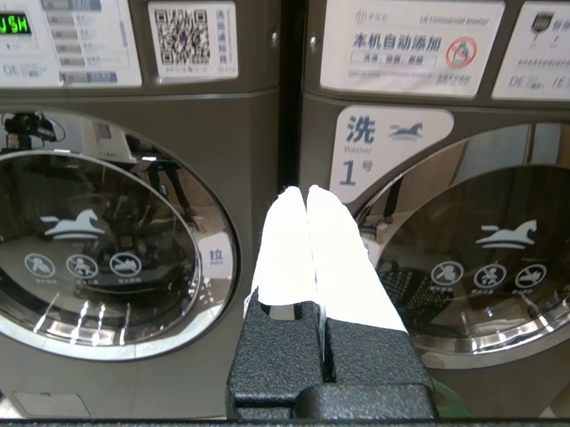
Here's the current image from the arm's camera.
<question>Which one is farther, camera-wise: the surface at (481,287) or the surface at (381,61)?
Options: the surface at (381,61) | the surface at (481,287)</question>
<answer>the surface at (481,287)</answer>
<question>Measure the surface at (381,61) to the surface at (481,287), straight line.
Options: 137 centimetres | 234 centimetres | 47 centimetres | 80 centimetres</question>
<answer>47 centimetres</answer>
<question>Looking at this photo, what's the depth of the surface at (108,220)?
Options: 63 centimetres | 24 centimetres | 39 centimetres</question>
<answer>63 centimetres</answer>
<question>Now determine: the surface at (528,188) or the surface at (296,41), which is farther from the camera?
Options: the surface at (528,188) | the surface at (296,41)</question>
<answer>the surface at (528,188)</answer>
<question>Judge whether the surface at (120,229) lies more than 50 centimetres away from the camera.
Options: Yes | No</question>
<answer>Yes</answer>
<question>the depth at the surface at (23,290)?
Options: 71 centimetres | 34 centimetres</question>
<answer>71 centimetres</answer>
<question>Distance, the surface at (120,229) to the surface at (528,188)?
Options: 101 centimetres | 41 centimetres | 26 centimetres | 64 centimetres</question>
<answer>64 centimetres</answer>
